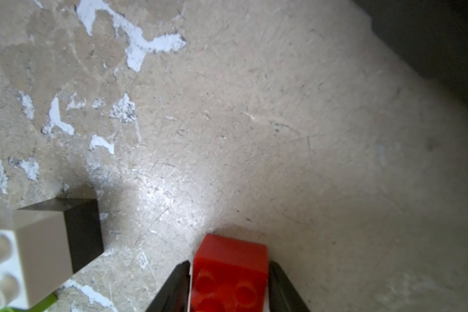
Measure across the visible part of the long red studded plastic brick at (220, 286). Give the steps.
True span ~ 3.0 cm
Edges: (192, 284), (265, 290)
Apparent span = sqrt((265 - 192)**2 + (290 - 284)**2) = 73 px
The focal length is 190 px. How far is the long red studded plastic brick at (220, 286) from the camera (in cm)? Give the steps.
Depth = focal length * true span / apparent span = 190 * 3.0 / 73 = 7.8 cm
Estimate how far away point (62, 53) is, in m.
0.103
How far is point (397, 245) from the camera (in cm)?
8.4
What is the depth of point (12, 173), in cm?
12.1
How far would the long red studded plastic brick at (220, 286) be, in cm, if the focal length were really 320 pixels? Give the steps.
Depth = focal length * true span / apparent span = 320 * 3.0 / 73 = 13.2 cm
